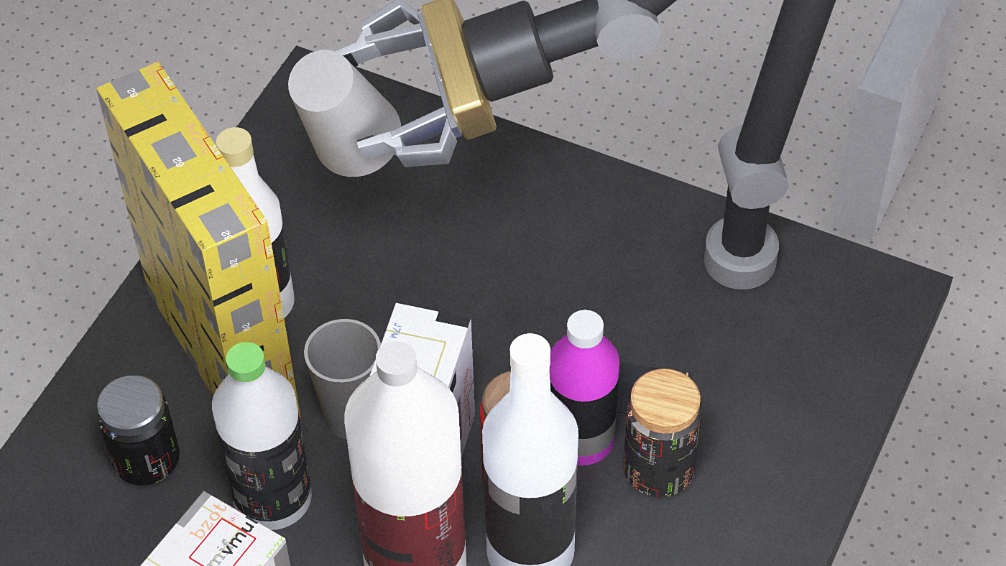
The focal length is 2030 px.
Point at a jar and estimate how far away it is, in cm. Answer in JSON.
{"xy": [662, 432], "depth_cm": 169.4}
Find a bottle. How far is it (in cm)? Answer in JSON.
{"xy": [406, 464], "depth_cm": 153.1}
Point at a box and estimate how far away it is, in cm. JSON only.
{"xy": [194, 228], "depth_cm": 159.9}
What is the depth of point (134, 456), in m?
1.748
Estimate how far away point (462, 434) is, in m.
1.786
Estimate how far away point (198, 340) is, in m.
1.785
